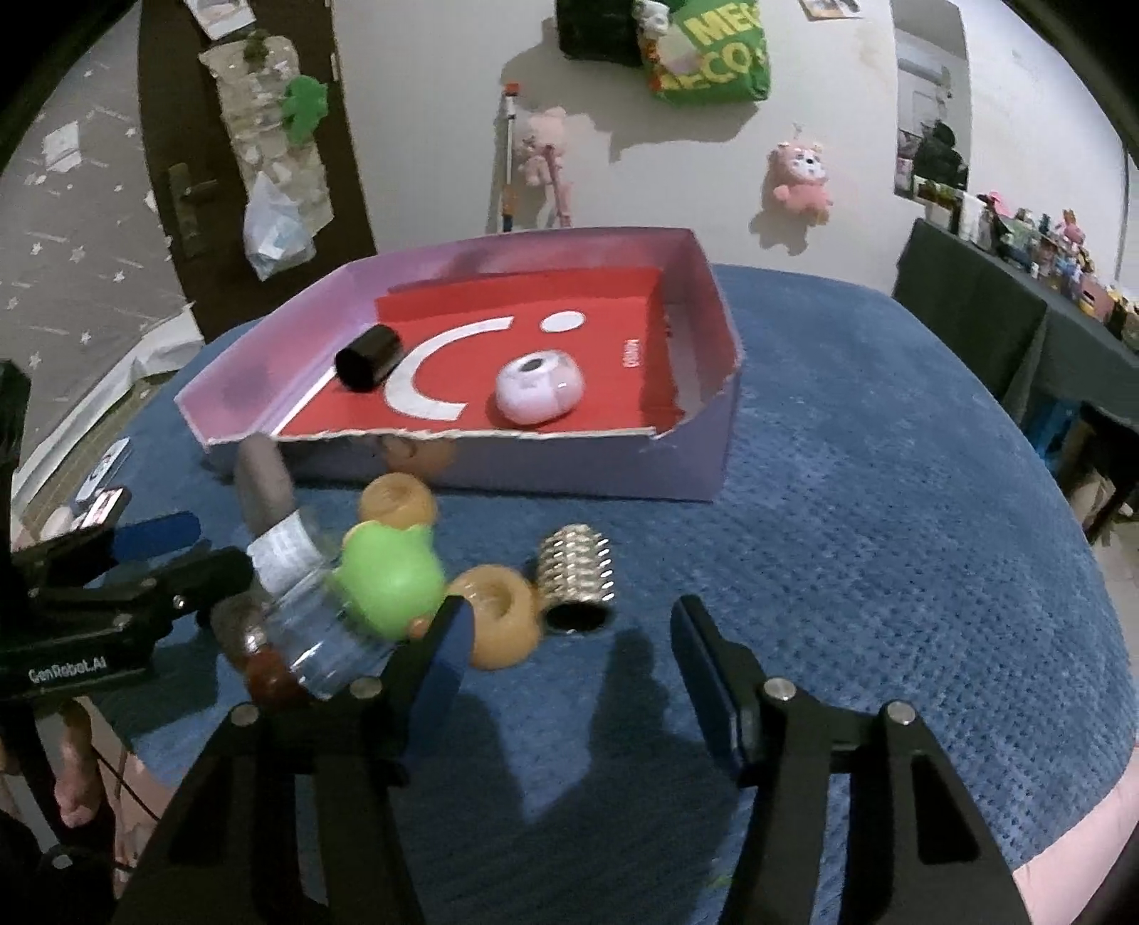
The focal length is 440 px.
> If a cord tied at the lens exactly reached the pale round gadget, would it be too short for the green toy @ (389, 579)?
no
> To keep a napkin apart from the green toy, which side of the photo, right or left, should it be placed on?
right
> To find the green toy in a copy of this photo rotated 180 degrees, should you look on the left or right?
right
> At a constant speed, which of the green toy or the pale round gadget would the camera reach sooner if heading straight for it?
the green toy
